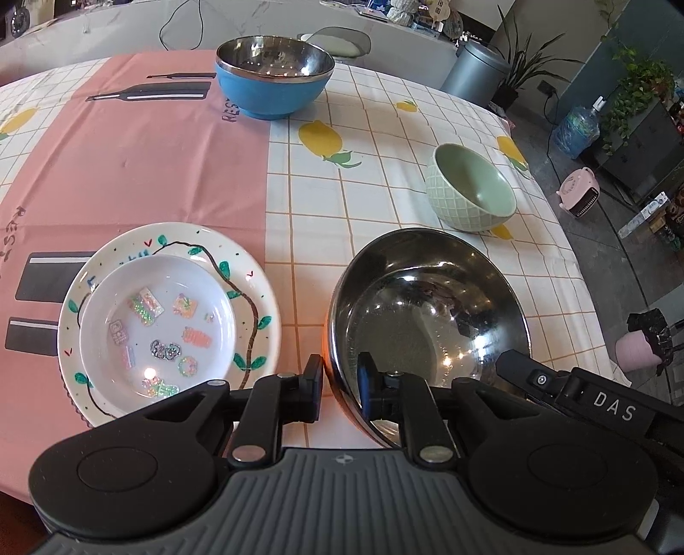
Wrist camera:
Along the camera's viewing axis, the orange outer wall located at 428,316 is 201 mm out.
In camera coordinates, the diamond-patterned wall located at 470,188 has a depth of 314 mm.
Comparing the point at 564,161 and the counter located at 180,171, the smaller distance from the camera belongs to the counter located at 180,171.
